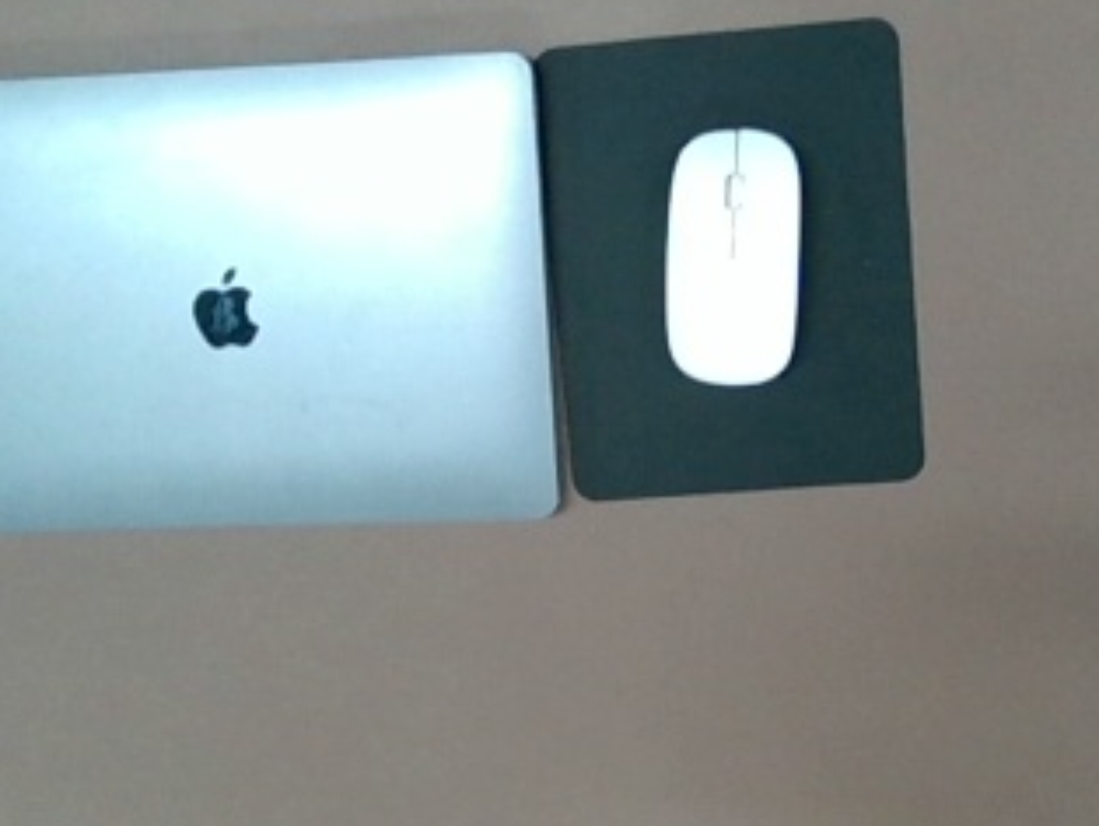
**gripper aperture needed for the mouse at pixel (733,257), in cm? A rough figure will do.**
6

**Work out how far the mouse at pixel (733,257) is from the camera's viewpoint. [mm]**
598

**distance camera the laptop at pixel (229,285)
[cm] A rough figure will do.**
62

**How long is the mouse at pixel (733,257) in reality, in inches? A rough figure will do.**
4

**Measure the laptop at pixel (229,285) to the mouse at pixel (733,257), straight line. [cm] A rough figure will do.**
23

